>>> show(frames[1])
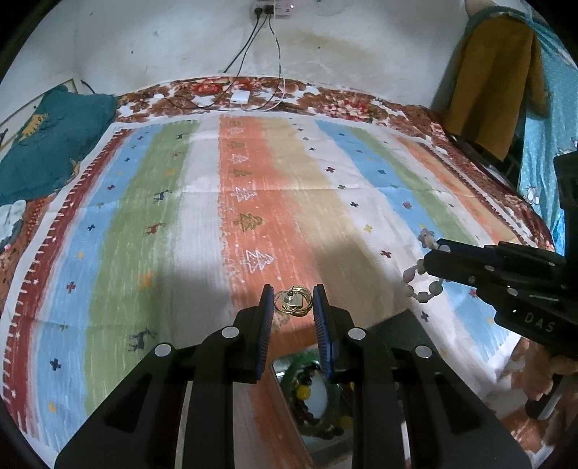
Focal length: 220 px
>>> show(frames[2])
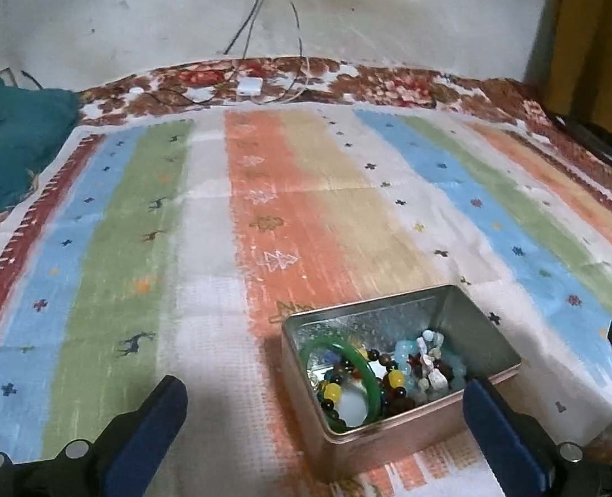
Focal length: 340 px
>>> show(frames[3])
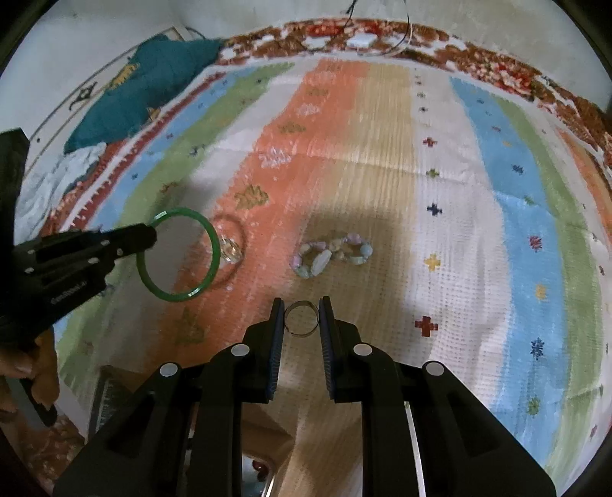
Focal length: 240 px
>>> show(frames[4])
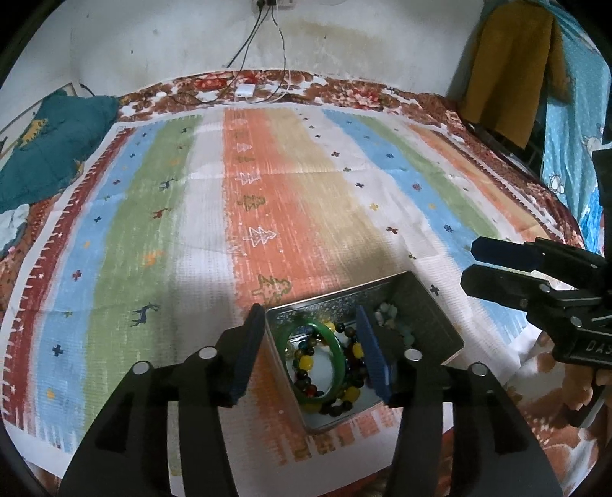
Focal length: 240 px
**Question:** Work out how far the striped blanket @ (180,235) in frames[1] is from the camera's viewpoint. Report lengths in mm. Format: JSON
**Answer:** {"estimate_mm": 278}

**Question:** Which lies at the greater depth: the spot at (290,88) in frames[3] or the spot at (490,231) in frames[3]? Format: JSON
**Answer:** {"estimate": "spot at (290,88) in frames[3]"}

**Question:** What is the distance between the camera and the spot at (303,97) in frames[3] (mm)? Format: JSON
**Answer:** {"estimate_mm": 354}

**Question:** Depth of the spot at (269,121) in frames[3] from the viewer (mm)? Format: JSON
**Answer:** {"estimate_mm": 324}

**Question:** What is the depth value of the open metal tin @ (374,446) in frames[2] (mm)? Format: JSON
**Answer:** {"estimate_mm": 161}

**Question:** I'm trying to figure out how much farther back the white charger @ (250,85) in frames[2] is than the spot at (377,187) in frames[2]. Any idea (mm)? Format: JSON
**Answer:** {"estimate_mm": 424}

